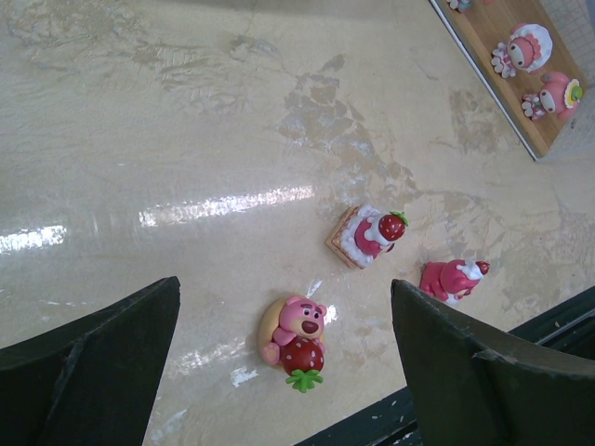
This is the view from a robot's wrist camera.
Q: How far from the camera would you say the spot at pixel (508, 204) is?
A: ~453mm
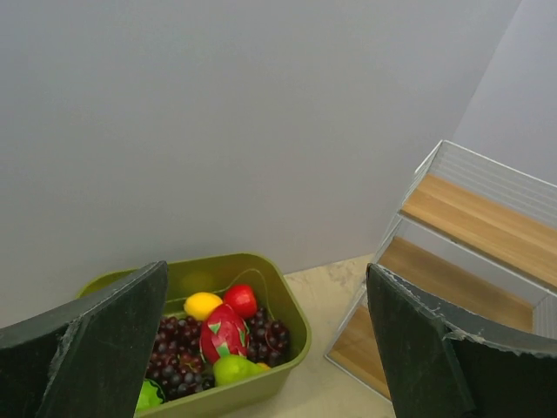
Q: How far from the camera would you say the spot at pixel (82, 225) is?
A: ~592mm
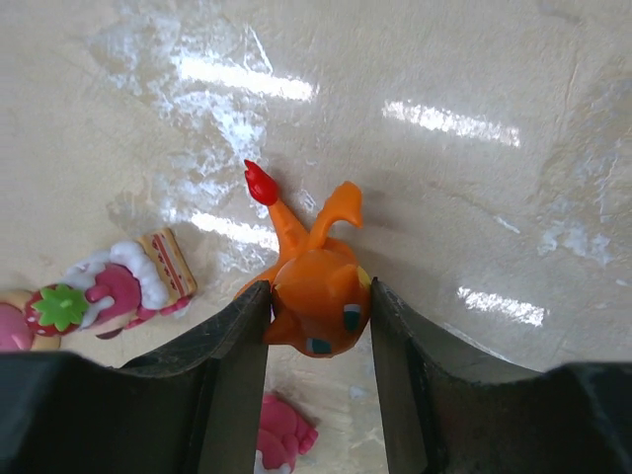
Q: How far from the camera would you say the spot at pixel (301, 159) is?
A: ~184mm
